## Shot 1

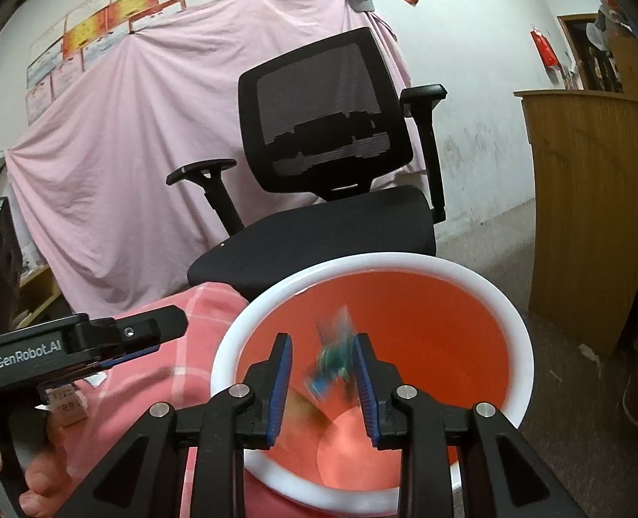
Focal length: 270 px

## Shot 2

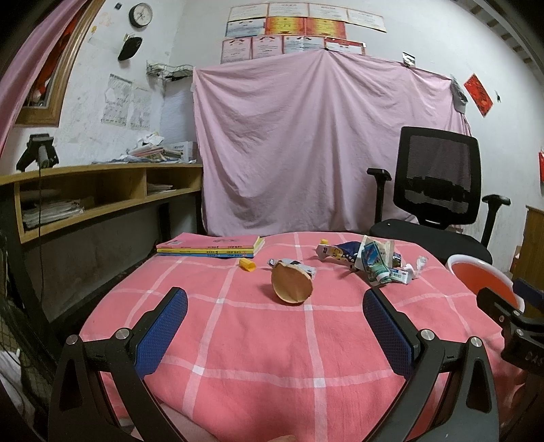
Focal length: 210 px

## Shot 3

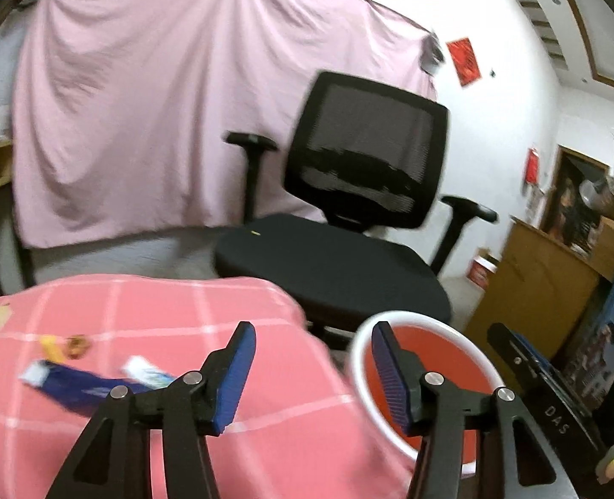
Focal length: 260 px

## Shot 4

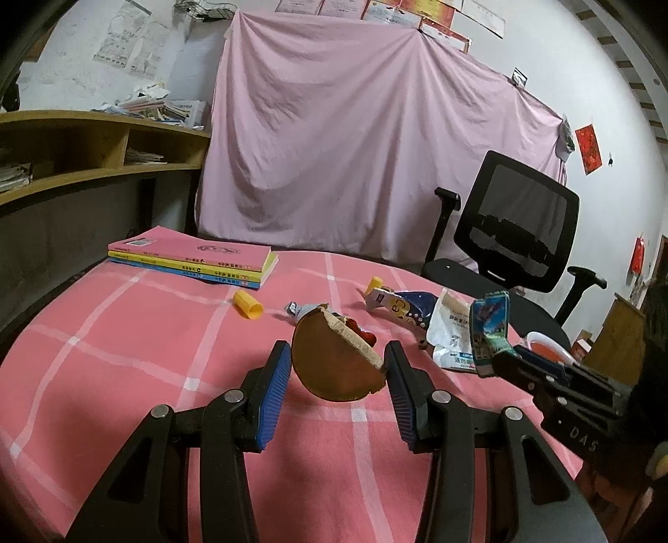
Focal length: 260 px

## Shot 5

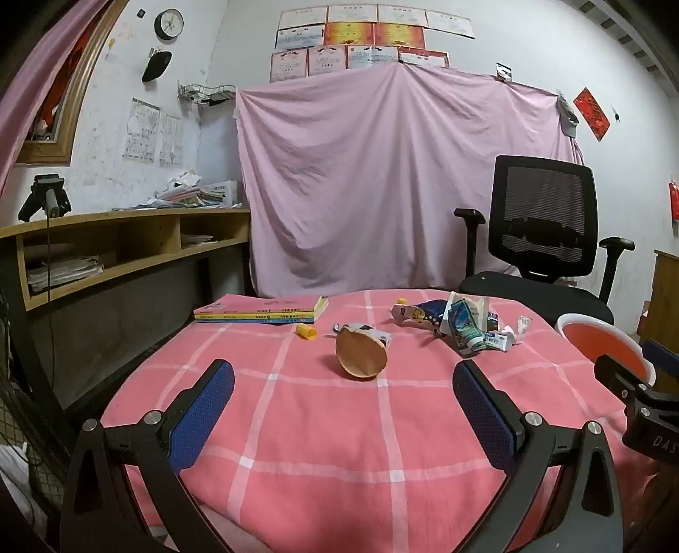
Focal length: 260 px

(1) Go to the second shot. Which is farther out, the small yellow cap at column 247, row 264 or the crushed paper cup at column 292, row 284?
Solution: The small yellow cap.
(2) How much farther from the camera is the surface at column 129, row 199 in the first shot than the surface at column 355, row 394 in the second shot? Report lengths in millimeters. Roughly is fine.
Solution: 734 mm.
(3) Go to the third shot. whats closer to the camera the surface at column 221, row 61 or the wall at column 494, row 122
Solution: The surface at column 221, row 61.
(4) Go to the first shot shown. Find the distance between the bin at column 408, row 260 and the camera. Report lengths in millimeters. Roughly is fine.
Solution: ~300 mm.
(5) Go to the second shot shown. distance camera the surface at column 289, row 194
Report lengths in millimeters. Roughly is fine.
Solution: ~1172 mm.
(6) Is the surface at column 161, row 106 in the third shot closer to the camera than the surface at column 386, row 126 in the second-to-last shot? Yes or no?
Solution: Yes.
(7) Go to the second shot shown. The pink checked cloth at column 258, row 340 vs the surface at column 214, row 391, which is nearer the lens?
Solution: The surface at column 214, row 391.
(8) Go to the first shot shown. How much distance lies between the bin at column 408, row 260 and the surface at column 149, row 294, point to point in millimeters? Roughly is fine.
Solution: ~1091 mm.
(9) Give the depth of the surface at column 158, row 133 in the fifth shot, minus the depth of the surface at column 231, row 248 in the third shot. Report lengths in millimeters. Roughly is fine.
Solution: 332 mm.
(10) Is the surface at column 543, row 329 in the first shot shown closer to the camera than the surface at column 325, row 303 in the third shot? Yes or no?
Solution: No.
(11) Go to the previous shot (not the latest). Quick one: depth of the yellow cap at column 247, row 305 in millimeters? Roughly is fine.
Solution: ~206 mm.
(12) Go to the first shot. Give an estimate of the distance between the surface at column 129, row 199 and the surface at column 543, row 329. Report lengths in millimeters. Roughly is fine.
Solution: ~1607 mm.
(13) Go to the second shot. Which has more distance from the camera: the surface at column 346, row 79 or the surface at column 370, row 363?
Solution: The surface at column 346, row 79.
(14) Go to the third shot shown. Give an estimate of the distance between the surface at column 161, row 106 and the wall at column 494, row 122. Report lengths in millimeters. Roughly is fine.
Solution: ~2157 mm.
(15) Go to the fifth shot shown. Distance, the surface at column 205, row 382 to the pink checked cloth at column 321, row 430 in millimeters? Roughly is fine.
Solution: ~124 mm.
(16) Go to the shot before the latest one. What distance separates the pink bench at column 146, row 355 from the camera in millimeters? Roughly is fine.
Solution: ~130 mm.
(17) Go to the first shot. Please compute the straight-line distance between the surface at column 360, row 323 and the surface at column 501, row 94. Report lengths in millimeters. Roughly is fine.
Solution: ~1889 mm.
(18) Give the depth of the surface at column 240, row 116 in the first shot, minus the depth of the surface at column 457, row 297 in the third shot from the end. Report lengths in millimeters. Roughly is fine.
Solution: -1014 mm.
